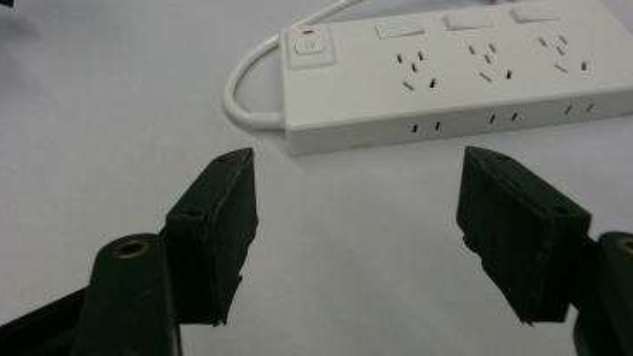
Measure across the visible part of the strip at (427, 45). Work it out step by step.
Actual size ≈ 24.7 cm
Edges: (234, 69), (620, 22)
Size in the image = √((620 − 234)² + (69 − 22)²) = 389 px
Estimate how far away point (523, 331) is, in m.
0.157
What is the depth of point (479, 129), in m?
0.214
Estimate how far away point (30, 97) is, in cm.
25.4
